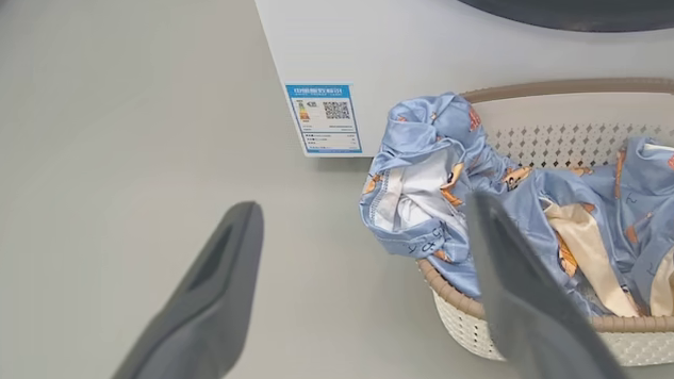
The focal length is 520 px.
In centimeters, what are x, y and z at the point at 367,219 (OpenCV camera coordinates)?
(2.3, 2.1, 38.2)

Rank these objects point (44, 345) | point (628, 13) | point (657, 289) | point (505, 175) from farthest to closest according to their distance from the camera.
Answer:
point (44, 345) > point (505, 175) > point (657, 289) > point (628, 13)

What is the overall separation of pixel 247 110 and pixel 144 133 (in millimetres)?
149

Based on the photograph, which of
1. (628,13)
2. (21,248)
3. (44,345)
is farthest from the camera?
(21,248)

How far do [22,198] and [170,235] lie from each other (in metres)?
0.233

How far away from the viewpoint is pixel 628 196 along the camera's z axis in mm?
460

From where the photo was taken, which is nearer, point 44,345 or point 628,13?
point 628,13

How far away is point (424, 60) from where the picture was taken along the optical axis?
0.473 metres

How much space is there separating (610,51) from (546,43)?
0.182 ft

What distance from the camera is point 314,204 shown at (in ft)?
2.025

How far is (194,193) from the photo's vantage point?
2.151 feet

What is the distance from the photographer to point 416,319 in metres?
0.514

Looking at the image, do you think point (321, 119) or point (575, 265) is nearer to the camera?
point (575, 265)

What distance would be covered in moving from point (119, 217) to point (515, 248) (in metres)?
0.635

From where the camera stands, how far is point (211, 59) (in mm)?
820

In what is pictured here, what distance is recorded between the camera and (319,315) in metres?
0.531

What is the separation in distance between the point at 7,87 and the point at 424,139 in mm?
770

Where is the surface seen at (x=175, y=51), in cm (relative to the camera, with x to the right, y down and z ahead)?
(-26.5, -22.7, 84.9)

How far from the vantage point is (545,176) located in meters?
0.502

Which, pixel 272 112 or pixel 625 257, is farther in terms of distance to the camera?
pixel 272 112

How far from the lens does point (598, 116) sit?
1.569 ft

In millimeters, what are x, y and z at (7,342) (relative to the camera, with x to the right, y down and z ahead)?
(-348, 161, 568)

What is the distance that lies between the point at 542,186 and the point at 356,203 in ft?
0.680
